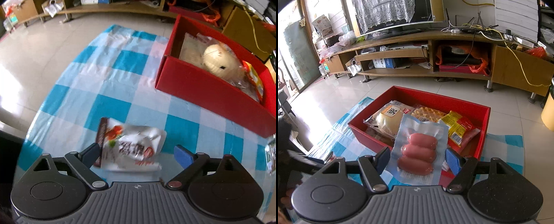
Input: If you stretched a string from the point at <110, 97> straight to the white snack packet @ <133, 146>, how long would it be?
Output: 87 mm.
Input: If you stretched a string from the point at <188, 88> straight to the checked cloth @ <110, 83>, how long would it be?
Output: 121 mm.
Input: If you stretched a string from the point at <215, 85> straight to the point at <217, 107>, how long would it be?
Output: 52 mm.
